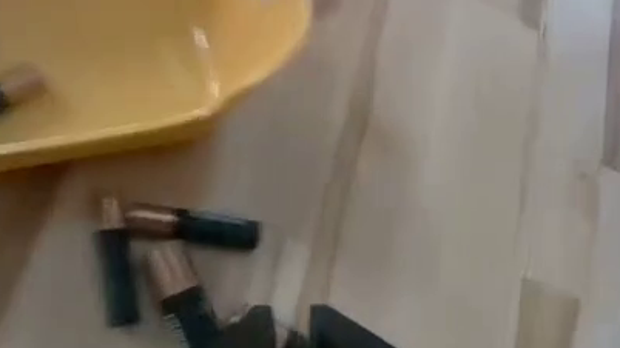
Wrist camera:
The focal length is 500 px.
Wrist camera view: which way, up or down, to aim the gripper at the yellow tray at pixel (x=64, y=54)?
Shift up.

How much farther forward along the gripper's pointing direction is the yellow tray at pixel (x=64, y=54) than the fingertips (centimeters)?
8.9 centimeters ahead.

Left or right of the claw is the yellow tray at pixel (x=64, y=54)?
I'm going with left.

